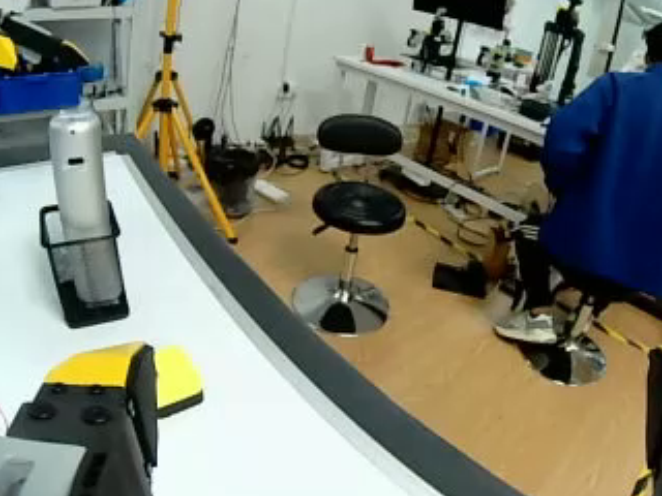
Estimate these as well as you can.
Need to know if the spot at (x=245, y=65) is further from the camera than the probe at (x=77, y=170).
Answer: Yes
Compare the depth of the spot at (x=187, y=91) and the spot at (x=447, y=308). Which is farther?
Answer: The spot at (x=187, y=91)
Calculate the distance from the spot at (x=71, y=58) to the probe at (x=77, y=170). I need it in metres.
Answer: 0.22 metres
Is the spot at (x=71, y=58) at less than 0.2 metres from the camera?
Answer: No
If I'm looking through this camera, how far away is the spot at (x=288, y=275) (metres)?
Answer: 1.85 metres
